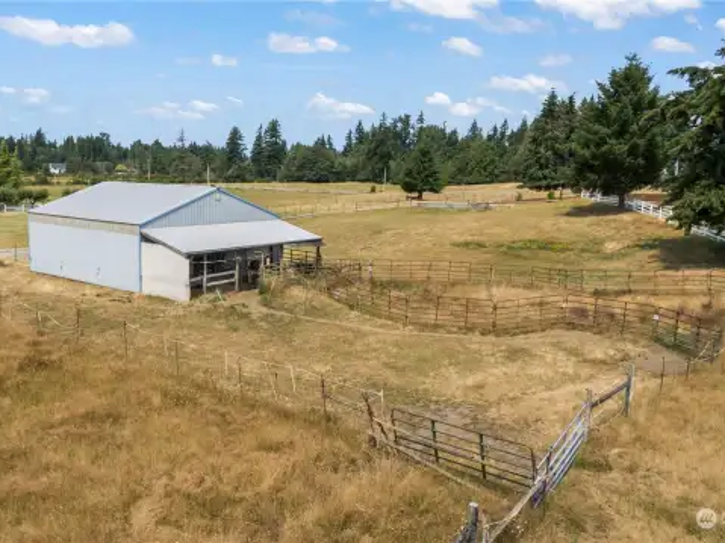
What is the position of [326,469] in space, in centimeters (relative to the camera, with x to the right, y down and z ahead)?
(-72, 389, 1330)

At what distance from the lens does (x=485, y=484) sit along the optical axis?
43.9ft

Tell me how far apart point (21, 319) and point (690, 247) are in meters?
37.2

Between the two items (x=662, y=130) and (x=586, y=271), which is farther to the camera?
(x=662, y=130)

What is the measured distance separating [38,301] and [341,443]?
68.0 feet

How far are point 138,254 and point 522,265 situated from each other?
2242cm

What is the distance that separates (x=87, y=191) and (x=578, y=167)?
119ft

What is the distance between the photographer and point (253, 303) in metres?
30.7

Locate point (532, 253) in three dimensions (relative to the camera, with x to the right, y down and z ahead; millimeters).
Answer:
(11133, -1197, 45682)

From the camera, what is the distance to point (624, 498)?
515 inches

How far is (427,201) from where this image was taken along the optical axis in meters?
76.6

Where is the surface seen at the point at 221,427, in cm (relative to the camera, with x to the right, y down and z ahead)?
(-320, 354, 1523)

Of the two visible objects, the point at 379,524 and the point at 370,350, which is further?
the point at 370,350

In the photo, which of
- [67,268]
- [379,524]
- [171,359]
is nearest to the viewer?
[379,524]

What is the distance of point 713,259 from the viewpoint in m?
39.2

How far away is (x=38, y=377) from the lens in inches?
711

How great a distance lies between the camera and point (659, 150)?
169 ft

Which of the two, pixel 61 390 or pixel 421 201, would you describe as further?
pixel 421 201

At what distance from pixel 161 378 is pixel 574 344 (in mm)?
14584

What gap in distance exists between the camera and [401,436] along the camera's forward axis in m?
15.3

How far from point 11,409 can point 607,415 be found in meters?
14.7

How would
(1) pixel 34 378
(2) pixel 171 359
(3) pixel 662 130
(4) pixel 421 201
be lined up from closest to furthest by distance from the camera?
(1) pixel 34 378, (2) pixel 171 359, (3) pixel 662 130, (4) pixel 421 201

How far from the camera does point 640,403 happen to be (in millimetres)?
17777
